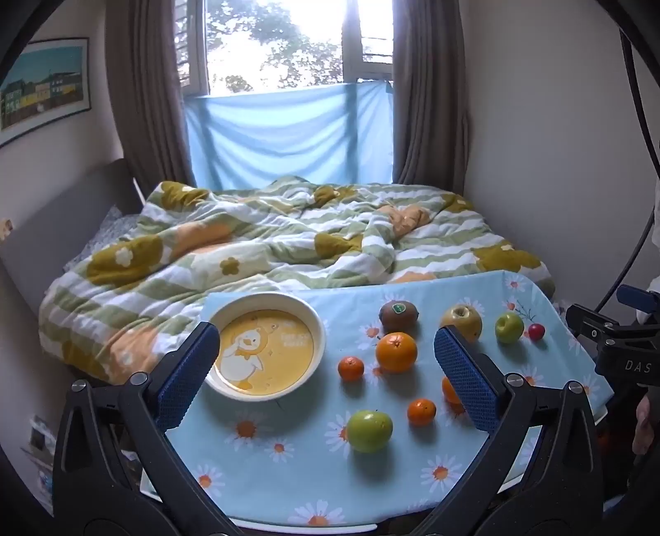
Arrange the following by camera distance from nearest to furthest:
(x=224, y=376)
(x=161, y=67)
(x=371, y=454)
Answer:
(x=371, y=454) → (x=224, y=376) → (x=161, y=67)

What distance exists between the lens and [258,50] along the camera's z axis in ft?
3.721

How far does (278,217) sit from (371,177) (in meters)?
0.856

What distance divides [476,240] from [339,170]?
100.8cm

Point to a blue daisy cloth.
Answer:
(288,473)

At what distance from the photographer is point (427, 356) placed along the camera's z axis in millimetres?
343

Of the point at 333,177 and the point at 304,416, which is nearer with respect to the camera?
the point at 304,416

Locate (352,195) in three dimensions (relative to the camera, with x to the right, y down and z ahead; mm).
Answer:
(118, -272, 1204)

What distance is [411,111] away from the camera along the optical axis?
4.071 feet

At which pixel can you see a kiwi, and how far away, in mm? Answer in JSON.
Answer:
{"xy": [399, 315], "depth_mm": 377}

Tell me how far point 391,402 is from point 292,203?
3.338 ft

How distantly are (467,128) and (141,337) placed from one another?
5.862ft

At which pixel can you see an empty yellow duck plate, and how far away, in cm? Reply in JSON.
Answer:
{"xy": [264, 344], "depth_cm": 37.2}

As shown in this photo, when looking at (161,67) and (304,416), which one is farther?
(161,67)

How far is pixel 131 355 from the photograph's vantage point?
52.7 centimetres

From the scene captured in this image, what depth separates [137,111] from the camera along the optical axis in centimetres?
100.6

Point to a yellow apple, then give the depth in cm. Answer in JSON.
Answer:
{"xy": [461, 322], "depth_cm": 32.3}

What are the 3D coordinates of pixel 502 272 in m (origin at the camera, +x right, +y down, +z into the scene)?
(0.398, 0.047, 0.482)

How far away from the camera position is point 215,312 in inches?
15.27

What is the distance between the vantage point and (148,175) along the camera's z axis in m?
1.262

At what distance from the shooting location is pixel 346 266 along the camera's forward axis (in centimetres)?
71.6
